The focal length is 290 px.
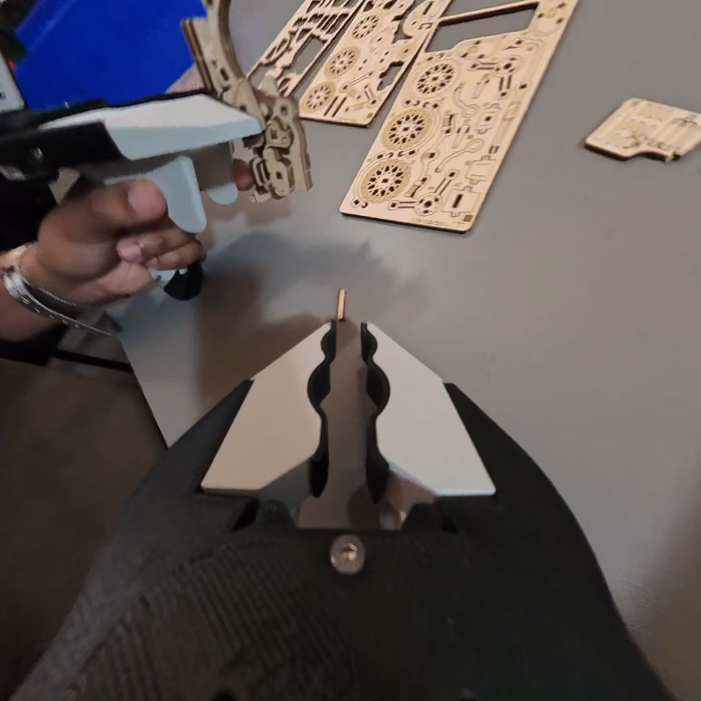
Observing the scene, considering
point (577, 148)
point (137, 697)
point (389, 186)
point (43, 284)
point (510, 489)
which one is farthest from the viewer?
point (43, 284)

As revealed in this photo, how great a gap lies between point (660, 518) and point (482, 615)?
0.356ft

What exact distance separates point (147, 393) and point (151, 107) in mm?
191

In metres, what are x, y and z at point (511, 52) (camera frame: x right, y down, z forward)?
(0.099, -0.184, 0.182)

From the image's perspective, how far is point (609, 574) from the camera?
0.10 meters

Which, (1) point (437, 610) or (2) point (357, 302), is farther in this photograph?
(2) point (357, 302)

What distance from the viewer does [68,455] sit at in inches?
7.87

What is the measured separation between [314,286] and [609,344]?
157 millimetres

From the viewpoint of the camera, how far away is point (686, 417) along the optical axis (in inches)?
4.21

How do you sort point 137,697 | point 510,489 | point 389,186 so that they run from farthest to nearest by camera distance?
point 389,186 > point 510,489 > point 137,697

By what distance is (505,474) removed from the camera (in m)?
0.07

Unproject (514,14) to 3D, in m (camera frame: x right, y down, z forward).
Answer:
(0.107, -0.219, 0.192)

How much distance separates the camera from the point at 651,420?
0.363ft

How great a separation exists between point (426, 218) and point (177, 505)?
0.18m

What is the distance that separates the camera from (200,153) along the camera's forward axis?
0.18 meters

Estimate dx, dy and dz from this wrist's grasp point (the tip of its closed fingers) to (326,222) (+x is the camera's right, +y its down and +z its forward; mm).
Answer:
(-17, -76, 56)

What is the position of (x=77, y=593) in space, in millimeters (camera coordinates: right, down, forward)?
(-142, 126, 153)

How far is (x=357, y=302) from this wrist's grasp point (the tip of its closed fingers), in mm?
31

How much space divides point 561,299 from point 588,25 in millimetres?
170

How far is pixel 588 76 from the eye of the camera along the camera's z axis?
159 mm

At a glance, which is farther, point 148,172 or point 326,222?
point 326,222

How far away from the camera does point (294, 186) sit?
0.522 ft

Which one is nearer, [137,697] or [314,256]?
[137,697]

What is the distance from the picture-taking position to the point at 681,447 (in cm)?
10.5

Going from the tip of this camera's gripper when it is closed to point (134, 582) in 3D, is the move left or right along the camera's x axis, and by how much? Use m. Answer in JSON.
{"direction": "left", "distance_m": 0.036}

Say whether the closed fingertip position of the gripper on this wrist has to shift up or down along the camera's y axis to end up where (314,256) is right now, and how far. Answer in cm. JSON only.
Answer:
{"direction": "up", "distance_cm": 5.1}

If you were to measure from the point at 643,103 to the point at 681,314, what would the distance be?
0.11 m
